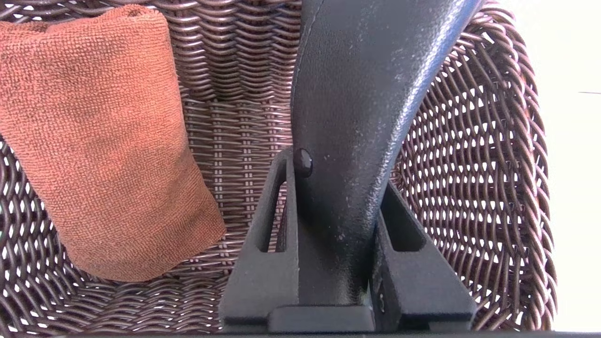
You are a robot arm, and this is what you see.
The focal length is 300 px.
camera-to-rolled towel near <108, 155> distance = 130 mm.
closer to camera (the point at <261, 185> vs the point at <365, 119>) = The point at <365, 119>.
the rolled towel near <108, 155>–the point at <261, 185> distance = 113 mm.
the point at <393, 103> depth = 72 mm.
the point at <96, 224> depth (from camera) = 136 mm.
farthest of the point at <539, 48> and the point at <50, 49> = The point at <539, 48>.
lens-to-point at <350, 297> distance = 94 mm.
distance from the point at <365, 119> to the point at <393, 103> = 8 mm.
